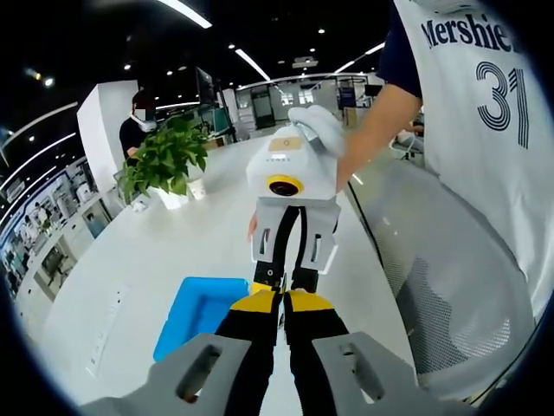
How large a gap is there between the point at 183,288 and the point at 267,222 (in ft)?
0.672

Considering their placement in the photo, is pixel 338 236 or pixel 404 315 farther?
pixel 338 236

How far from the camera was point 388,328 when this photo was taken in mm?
183

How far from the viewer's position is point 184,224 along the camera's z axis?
532 mm

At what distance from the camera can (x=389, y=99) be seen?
202mm

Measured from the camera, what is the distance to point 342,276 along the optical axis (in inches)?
11.22

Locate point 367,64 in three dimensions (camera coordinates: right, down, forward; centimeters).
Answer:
(270.3, -442.3, 377.2)

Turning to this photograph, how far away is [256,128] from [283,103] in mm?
1148

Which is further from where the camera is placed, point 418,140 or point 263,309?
point 418,140

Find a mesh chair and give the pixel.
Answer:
(459,287)

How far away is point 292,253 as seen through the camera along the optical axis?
35.7 centimetres

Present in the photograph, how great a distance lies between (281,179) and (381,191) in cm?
31.5

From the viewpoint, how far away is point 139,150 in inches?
21.18

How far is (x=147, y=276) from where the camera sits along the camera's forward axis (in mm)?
350

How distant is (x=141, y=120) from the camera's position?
986mm

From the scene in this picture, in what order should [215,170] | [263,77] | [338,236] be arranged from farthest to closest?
1. [263,77]
2. [215,170]
3. [338,236]

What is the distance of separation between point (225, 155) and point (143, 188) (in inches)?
32.30

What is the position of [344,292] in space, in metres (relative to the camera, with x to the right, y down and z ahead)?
(0.106, 0.134, 0.258)
